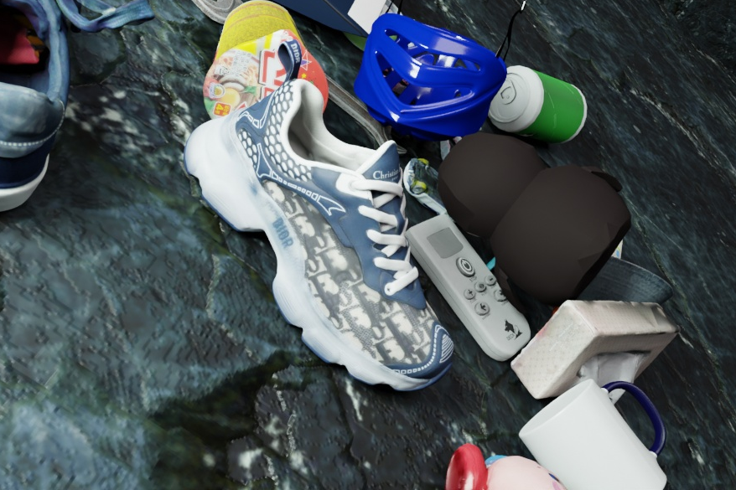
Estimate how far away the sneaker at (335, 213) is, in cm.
57.5
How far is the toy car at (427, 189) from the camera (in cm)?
78.3
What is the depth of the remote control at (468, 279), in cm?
73.3
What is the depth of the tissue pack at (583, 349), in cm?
74.2
